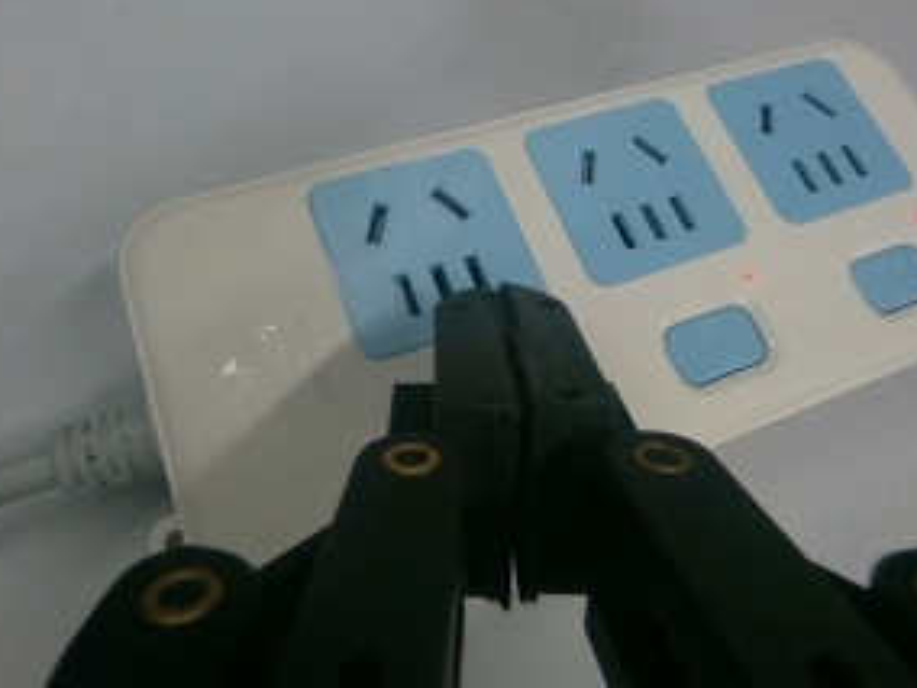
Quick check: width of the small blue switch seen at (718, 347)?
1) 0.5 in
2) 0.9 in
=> 1
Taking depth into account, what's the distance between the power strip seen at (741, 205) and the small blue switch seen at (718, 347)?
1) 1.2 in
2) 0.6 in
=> 1
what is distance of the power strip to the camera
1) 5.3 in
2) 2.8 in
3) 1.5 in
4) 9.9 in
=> 1
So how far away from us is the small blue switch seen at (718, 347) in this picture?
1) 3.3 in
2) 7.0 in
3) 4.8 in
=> 3
